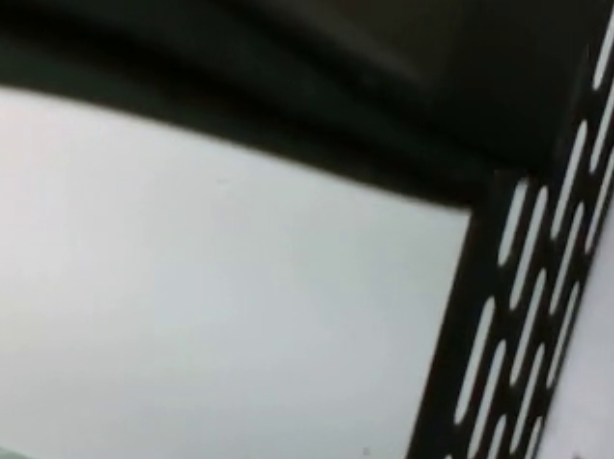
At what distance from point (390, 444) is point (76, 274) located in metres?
0.14

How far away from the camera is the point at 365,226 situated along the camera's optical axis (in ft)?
1.22

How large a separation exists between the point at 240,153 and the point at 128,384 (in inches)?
4.19

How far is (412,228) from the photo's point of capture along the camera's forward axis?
1.189 ft

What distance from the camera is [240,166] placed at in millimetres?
392

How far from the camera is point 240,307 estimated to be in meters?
0.40

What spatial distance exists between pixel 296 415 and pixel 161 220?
0.276ft

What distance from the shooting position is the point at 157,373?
43.0cm

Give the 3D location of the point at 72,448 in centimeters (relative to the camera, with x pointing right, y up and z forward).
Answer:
(-9.2, -8.6, 45.9)

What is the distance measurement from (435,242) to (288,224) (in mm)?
54

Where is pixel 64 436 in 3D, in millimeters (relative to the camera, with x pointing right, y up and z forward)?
(-95, -82, 460)

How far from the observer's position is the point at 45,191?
17.37 inches

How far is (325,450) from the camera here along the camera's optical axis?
397mm

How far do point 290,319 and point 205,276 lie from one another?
37mm

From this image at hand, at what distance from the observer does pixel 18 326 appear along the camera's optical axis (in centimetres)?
46.3

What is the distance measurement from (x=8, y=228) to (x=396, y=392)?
17.2 centimetres

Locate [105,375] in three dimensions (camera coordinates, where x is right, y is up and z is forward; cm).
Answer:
(-7.7, -5.5, 44.3)

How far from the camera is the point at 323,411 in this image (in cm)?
39.5
